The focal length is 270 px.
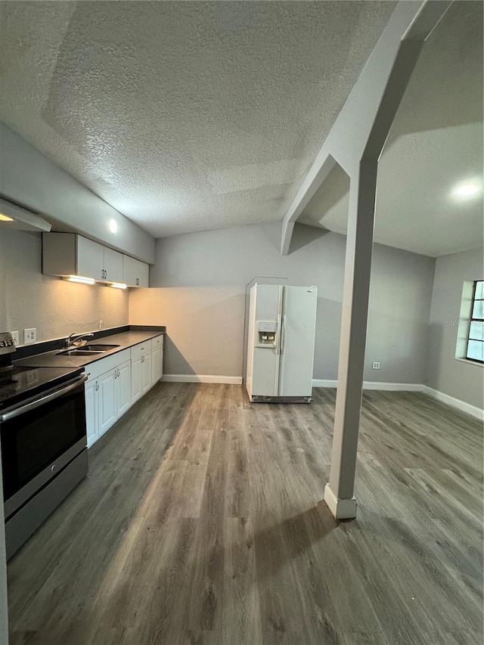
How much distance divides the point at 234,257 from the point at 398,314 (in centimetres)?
308

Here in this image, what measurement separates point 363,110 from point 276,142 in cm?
76

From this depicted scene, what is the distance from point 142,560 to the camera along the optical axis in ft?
4.85

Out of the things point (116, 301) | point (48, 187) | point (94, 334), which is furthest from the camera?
point (116, 301)

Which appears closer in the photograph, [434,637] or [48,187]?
[434,637]

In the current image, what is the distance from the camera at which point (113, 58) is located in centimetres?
130

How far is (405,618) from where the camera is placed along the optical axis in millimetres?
1265

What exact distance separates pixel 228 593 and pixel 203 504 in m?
0.62

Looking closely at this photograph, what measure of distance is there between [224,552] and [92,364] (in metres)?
1.76

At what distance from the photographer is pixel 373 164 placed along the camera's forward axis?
5.41 feet

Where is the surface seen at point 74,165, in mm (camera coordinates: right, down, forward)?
(-1345, -1257, 2166)

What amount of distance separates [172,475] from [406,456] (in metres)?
2.25

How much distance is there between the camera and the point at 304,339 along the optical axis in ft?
12.8

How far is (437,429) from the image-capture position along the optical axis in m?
3.34

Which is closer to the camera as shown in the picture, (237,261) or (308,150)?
(308,150)

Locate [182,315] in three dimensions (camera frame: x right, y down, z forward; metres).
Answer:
(-1.05, -0.12, 4.78)

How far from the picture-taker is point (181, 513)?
71.7 inches

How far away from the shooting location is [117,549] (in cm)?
155

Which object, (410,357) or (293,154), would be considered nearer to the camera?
(293,154)

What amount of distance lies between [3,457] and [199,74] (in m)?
2.28

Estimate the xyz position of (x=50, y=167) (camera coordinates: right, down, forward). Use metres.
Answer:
(-1.45, -1.17, 2.03)

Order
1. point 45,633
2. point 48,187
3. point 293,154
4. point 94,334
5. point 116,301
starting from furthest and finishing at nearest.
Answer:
point 116,301, point 94,334, point 293,154, point 48,187, point 45,633

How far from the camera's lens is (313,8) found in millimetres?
1180
